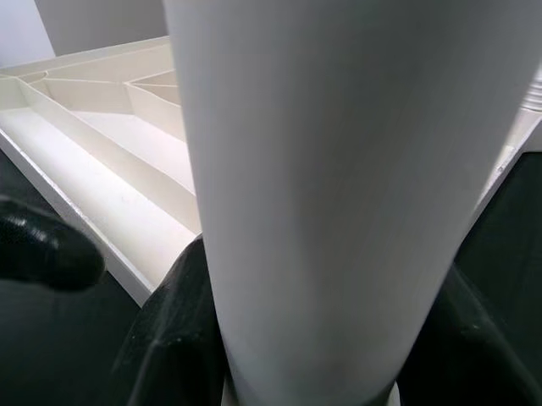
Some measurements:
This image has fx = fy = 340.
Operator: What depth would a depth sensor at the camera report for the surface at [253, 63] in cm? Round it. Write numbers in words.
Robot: Four centimetres.
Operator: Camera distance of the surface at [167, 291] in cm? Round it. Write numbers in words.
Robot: Six centimetres.
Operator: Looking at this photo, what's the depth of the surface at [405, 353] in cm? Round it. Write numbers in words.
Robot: Six centimetres.
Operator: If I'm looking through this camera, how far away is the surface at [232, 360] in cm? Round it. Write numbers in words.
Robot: Six centimetres.
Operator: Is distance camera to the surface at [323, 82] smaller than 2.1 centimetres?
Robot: No.
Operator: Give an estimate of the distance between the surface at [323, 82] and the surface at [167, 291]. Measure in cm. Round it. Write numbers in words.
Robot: Four centimetres.
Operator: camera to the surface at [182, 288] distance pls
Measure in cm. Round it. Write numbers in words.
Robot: Six centimetres.
